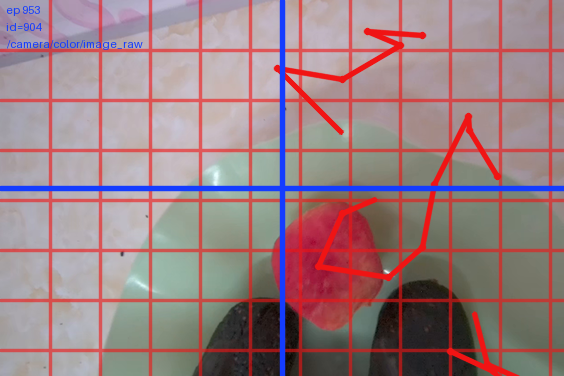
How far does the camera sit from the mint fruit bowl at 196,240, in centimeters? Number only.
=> 16.7
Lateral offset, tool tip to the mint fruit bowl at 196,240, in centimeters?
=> 5.4 left
